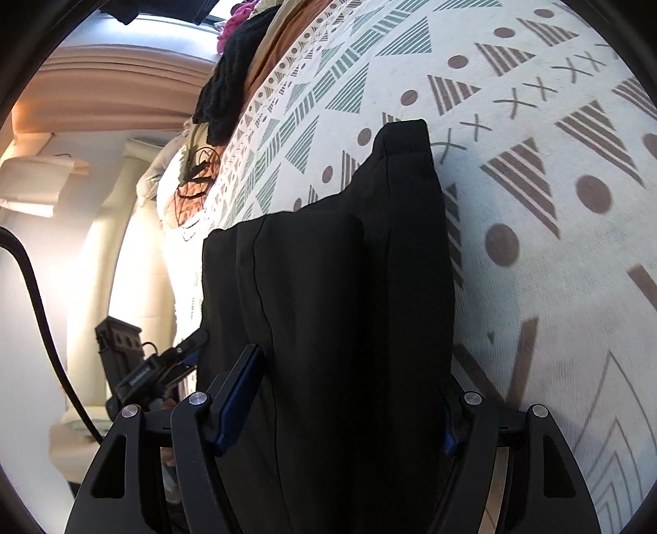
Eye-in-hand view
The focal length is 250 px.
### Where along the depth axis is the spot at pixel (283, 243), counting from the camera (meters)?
Its depth is about 0.118 meters.

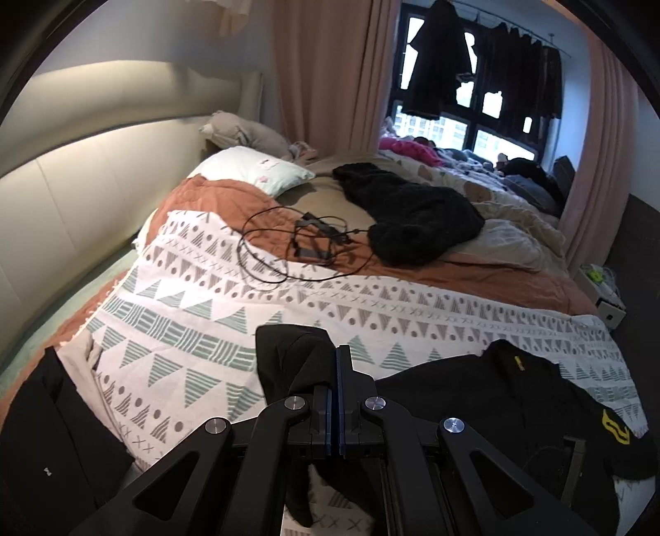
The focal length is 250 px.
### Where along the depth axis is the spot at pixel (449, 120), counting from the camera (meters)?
Its depth is about 1.641 meters.

